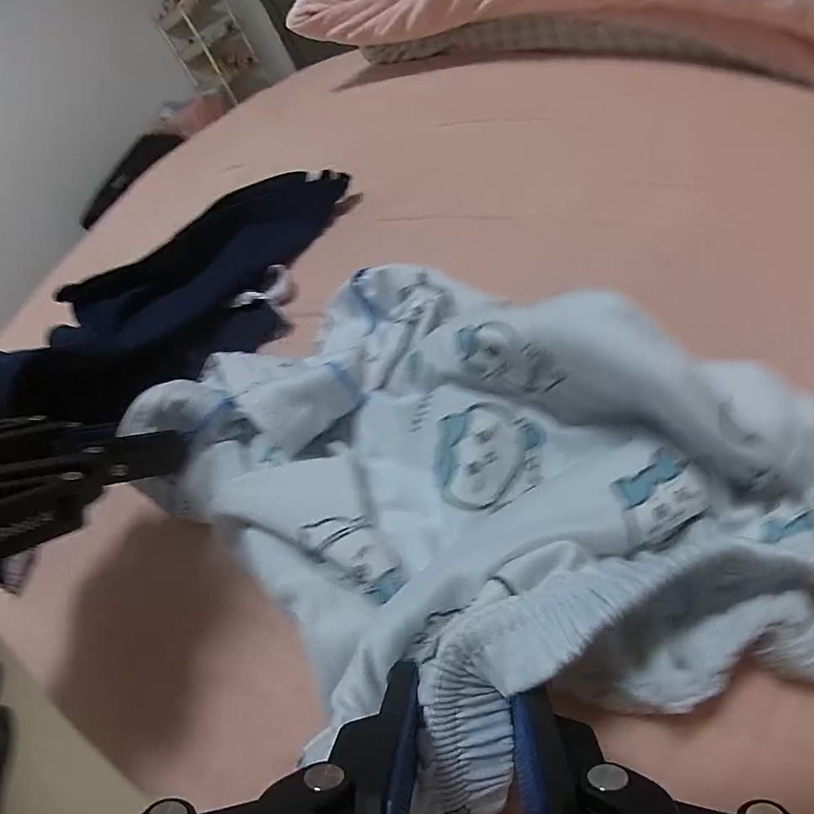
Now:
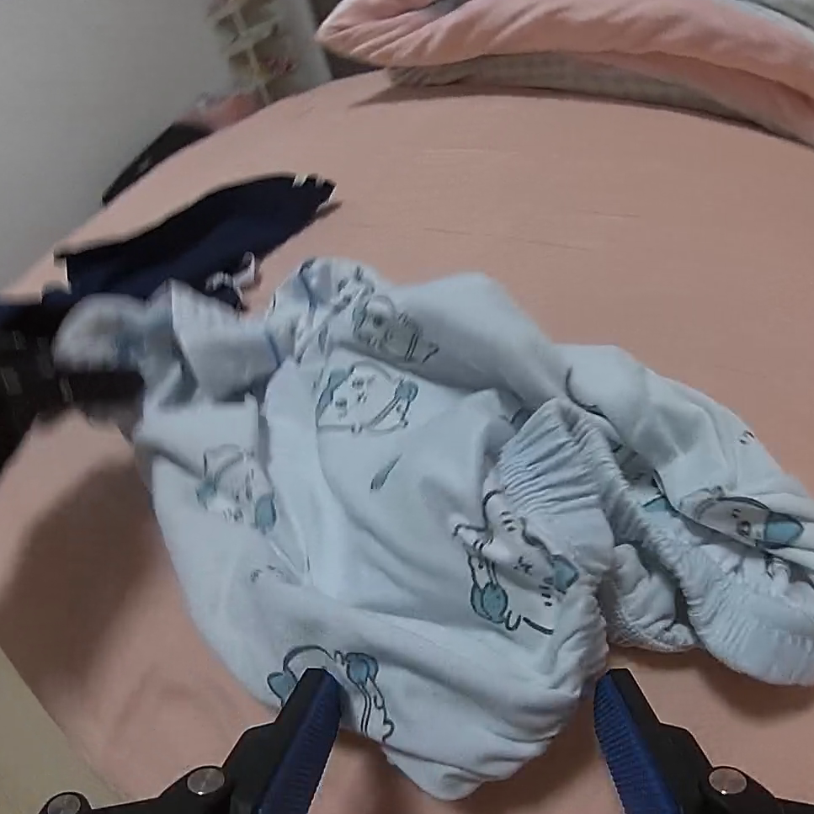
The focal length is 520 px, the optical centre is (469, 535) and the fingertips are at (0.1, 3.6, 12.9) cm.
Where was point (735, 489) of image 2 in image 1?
out of view
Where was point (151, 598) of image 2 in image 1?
[258, 669]
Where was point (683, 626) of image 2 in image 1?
out of view
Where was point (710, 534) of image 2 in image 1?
out of view
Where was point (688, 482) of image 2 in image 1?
out of view
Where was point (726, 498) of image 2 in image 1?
out of view
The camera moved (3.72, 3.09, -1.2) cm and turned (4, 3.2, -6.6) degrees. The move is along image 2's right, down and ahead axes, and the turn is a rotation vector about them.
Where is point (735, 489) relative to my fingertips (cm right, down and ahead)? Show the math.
Match in image 1: out of view, so can't triangulate
Depth by eye ~ 12.7 cm
Right of the camera ~ 7.2 cm
Down from the camera ~ -1.3 cm
From the fingertips = (right, down, depth) - fingertips = (7.2, -1.3, 12.7) - (0.1, 3.6, 12.9) = (7.1, -4.9, -0.2) cm
Is that point where the fingertips would close? no
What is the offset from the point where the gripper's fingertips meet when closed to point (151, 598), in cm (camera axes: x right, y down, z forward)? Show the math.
Match in image 1: (258, 669)
Lens distortion: noticeable, but triangulation still works here
With the camera's turn undone = (258, 669) rotated by (-4, -3.2, 6.6) degrees = (202, 684)
Parallax in y = 684 - 598 = 86 px
Pixels from centre = 684 - 535 = 149 px
Depth = (focal length * move down - pixels from centre * move ahead) / parallax = (520 * 3.09 - 149 * (-1.2)) / 86 = (1606.8 - (-178.8)) / 86 = 1785.6 / 86 = 20.8 cm
Right of the camera ~ -14.8 cm
Down from the camera ~ 2.9 cm
From the fingertips = (right, down, depth) - fingertips = (-14.8, 2.9, 20.8) - (0.1, 3.6, 12.9) = (-14.9, -0.7, 7.9) cm
Is that point where the fingertips would close? no
